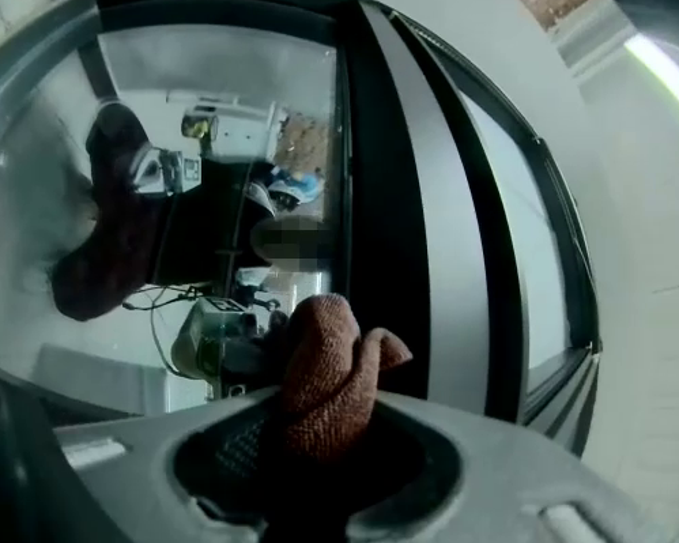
please estimate depth for the point at (165, 166)
Answer in meters. Leave out the unit. Answer: 0.339
Of the point at (313, 308) and the point at (245, 422), which lies nearer to the camera? Answer: point at (245, 422)
Compare the depth of the reddish-brown cloth @ (325, 376) and the point at (297, 263); which is closer to the camera? Answer: reddish-brown cloth @ (325, 376)
Depth to the point at (327, 320), please. Answer in meters. Leave out the unit. Answer: 0.092
what is distance of the point at (339, 417) to the camera
Answer in meters. Leave out the unit. Answer: 0.069
From where this photo was taken, how far away is the point at (358, 376) in meters? Leave out the unit. Answer: 0.079
Roughly how far is the point at (245, 422) from the reddish-brown cloth @ (325, 376) in the actual scene in meters? Leave out the unit. Answer: 0.036
